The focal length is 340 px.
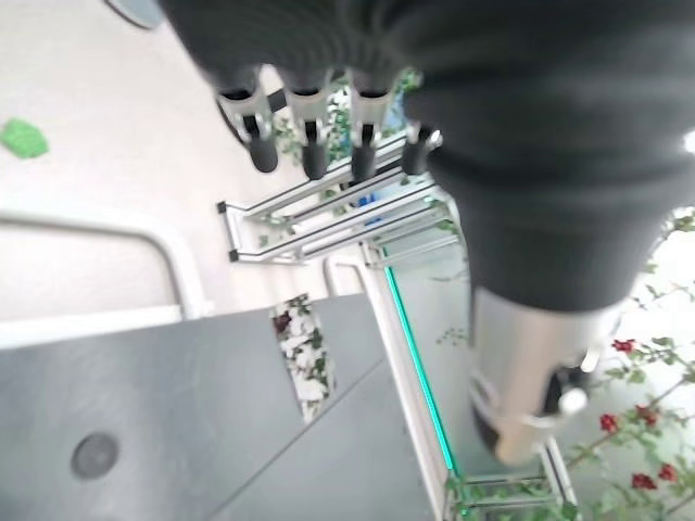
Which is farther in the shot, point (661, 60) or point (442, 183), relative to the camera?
point (442, 183)

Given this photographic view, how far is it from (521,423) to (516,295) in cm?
4.7

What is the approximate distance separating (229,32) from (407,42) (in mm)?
40

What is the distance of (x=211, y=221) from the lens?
38.65 inches

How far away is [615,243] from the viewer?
0.062 m

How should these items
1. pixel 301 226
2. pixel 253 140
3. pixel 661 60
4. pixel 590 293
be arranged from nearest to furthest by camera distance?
pixel 661 60 < pixel 590 293 < pixel 253 140 < pixel 301 226

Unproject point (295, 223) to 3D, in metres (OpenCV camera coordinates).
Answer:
(-0.225, -0.221, 1.319)

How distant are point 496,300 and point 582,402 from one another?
40 mm

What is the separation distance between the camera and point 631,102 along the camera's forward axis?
4.9 centimetres

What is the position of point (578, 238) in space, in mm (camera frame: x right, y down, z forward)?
(41, -8, 62)

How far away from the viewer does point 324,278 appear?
1481mm

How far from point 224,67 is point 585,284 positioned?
0.324 ft

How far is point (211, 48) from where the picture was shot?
8.0 centimetres

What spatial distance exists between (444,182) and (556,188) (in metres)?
0.023

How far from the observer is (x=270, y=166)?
0.165 m

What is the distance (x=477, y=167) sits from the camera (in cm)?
6.6

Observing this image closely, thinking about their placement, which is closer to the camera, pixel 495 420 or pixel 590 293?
pixel 590 293

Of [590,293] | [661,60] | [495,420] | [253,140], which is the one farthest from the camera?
[253,140]

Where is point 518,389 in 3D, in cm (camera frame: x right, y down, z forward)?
(4.5, 3.0, 9.3)

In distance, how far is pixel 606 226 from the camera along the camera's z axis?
6.0 cm

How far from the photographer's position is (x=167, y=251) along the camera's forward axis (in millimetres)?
789

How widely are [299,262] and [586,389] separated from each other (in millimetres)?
1264

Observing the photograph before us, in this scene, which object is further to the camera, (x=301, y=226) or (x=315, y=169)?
(x=301, y=226)
